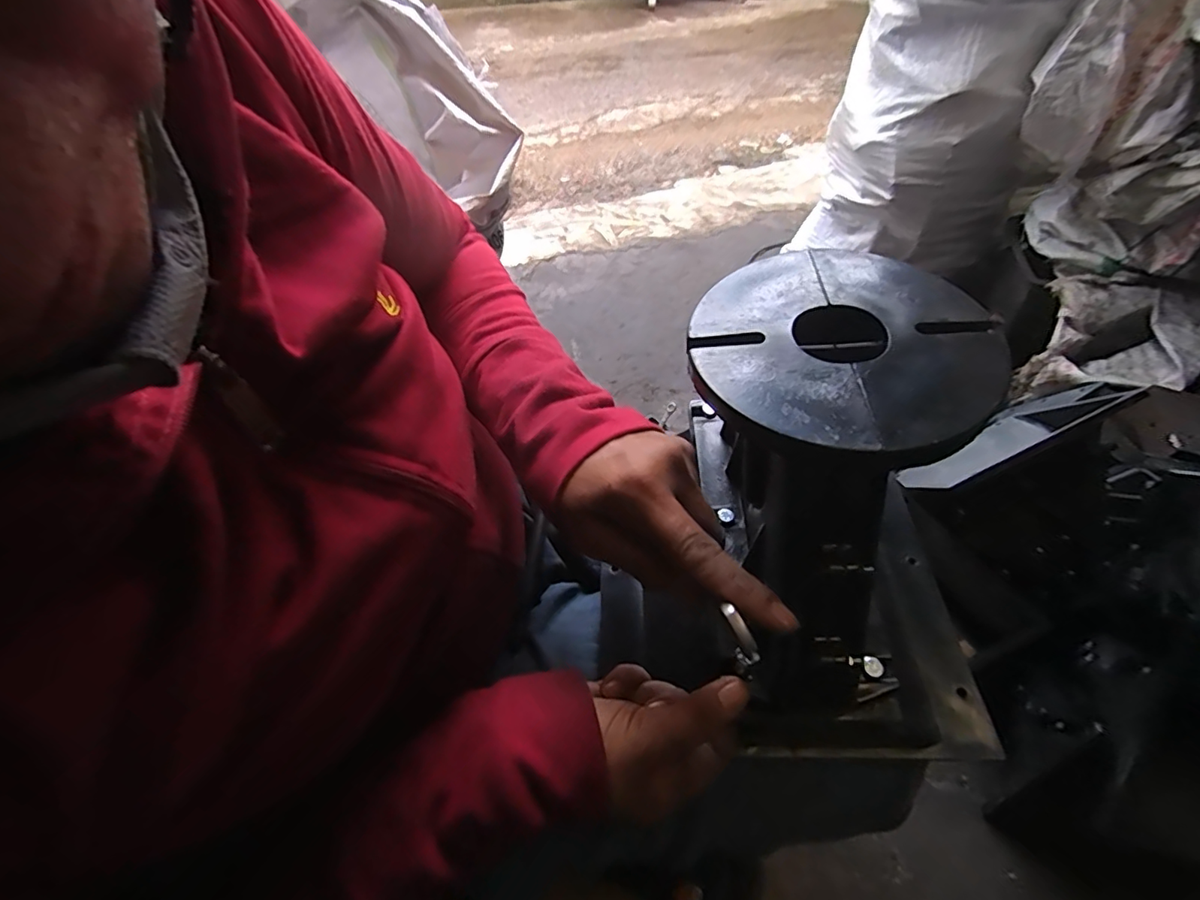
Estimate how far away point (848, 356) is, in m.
0.204
